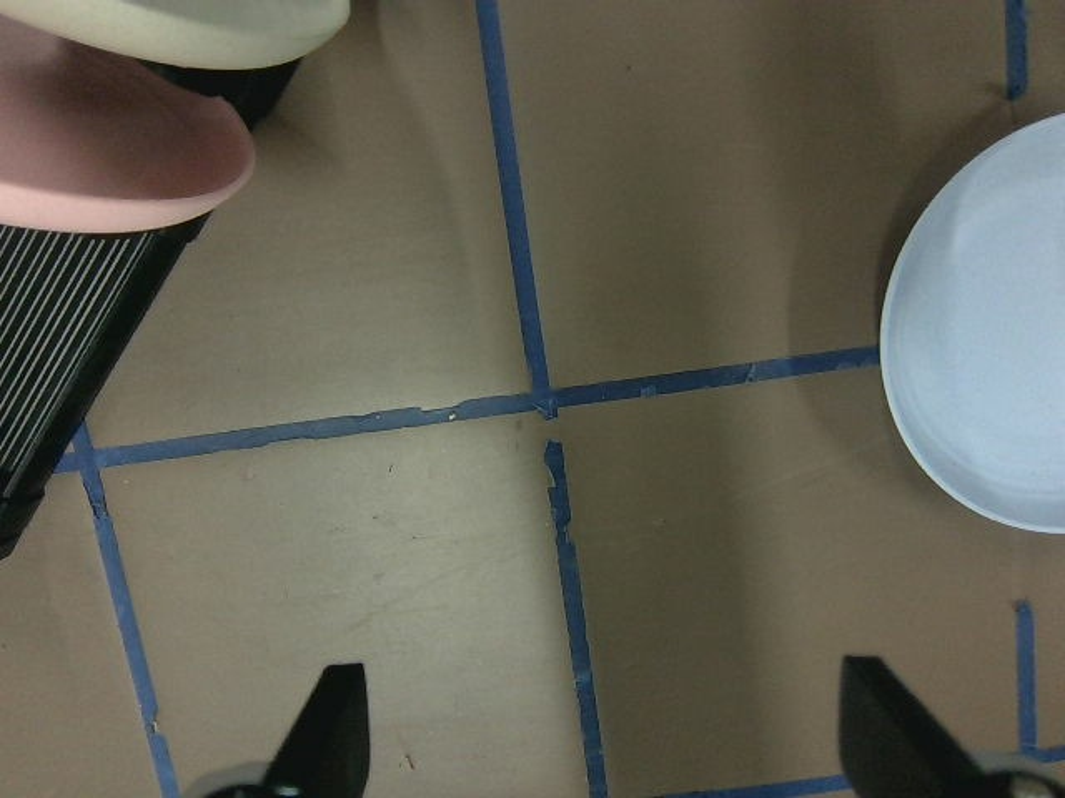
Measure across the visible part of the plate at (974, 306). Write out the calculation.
Physical size ~ 16.4 cm
Edge pixels: (972, 162), (972, 507)
Apparent size = 507 - 162 = 345 px
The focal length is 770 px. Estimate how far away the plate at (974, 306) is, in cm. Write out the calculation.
Depth = focal length * physical size / apparent size = 770 * 16.4 / 345 = 36.6 cm
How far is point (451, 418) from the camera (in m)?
0.396
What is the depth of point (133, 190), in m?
0.253
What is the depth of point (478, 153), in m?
0.372
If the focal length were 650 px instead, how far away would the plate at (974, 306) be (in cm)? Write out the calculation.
Depth = focal length * physical size / apparent size = 650 * 16.4 / 345 = 30.9 cm
